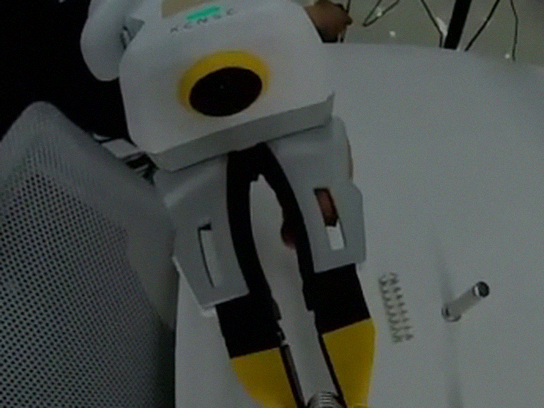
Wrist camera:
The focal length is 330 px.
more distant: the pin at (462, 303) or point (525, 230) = Point (525, 230)
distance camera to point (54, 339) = 17.2 centimetres
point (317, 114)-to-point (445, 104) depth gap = 23.0 centimetres
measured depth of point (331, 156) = 13.5 centimetres
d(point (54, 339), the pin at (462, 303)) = 27.7 centimetres
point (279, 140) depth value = 13.6 centimetres
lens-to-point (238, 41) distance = 8.3 centimetres
